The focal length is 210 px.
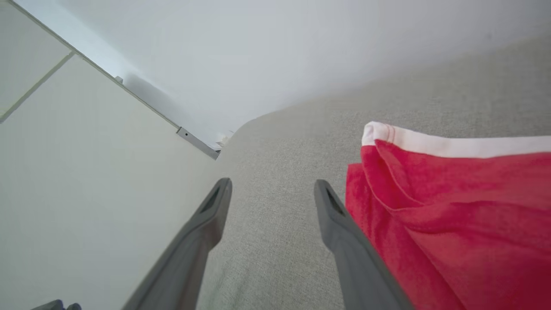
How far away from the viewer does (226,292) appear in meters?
0.27

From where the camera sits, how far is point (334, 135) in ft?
0.95

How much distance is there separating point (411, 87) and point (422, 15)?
21.1cm

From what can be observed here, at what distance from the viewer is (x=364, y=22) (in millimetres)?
415

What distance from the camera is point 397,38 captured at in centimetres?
41.4

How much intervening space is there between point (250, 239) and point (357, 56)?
0.45m

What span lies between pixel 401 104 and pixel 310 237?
0.19 m

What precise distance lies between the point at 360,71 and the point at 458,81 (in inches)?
12.16

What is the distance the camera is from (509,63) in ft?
0.65

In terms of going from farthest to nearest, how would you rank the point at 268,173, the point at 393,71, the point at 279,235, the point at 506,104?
the point at 393,71, the point at 268,173, the point at 279,235, the point at 506,104

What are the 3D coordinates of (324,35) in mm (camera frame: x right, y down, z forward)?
(111, -265, 473)

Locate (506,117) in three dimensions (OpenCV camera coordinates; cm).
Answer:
(19.3, -3.0, 16.9)

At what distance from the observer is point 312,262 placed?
0.680 ft

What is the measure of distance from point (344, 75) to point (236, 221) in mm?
432

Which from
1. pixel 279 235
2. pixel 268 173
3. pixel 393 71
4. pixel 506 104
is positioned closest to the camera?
pixel 506 104

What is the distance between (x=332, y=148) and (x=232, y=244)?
196 millimetres

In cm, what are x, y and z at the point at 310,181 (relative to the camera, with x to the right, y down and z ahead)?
(4.5, 3.6, 26.8)

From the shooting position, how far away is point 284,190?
11.48 inches

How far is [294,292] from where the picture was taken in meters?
0.20

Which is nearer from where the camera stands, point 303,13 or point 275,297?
point 275,297

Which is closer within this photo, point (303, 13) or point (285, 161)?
point (285, 161)

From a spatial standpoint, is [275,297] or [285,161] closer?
[275,297]

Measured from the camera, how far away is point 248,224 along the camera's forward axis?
304 millimetres
